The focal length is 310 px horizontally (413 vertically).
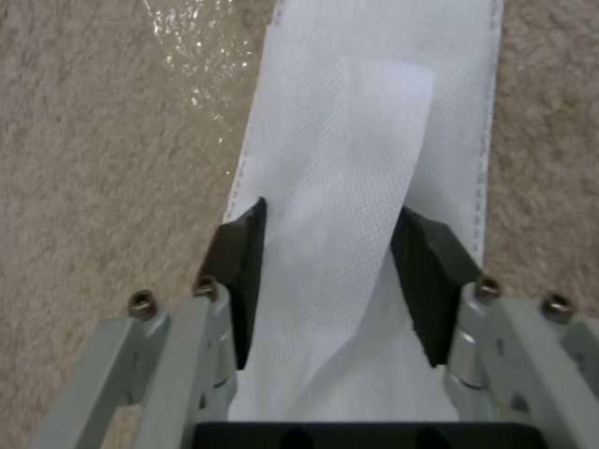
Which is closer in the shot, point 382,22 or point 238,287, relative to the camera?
point 238,287

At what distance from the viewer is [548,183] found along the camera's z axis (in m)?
0.117

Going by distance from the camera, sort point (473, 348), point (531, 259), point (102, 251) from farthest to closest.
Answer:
point (102, 251), point (531, 259), point (473, 348)

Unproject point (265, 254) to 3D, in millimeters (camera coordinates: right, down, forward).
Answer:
(-16, 10, 136)

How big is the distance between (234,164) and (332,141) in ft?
0.170

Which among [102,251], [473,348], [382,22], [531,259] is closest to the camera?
[473,348]

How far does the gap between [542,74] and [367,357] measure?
0.110 m

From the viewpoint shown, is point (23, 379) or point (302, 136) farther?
point (23, 379)

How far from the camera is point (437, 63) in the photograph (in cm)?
13.2

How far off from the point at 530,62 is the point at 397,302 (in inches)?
3.53

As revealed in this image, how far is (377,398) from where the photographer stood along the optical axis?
132mm

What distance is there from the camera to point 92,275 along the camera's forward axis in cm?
16.4

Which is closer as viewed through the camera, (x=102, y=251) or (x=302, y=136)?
(x=302, y=136)

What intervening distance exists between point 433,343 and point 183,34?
0.153m

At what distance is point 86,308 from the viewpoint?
0.163 meters

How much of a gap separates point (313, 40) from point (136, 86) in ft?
0.324

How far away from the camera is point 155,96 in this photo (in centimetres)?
16.2

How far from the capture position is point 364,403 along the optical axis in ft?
0.434

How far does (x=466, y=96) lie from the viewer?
0.129 m

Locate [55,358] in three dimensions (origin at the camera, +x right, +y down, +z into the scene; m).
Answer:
(-0.134, 0.055, 0.165)

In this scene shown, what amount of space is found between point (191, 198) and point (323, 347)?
3.39 inches

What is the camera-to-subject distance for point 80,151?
17.0cm

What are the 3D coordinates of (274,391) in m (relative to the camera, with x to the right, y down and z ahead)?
(-0.012, 0.056, 0.134)
